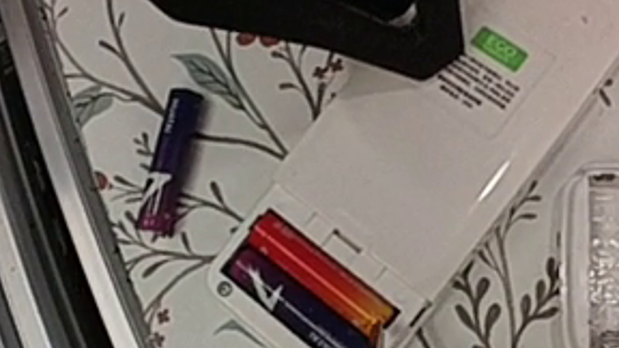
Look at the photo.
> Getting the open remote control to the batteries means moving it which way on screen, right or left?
left
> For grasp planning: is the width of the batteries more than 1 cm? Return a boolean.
True
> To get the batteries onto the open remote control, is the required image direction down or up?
up
